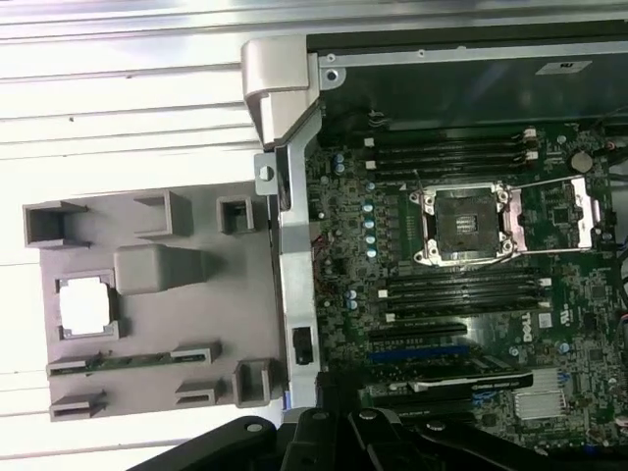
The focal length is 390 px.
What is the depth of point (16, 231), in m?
0.372
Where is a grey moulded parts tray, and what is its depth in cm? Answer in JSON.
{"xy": [160, 277], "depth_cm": 23.0}
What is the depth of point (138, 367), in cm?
35.0
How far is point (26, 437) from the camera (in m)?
0.365
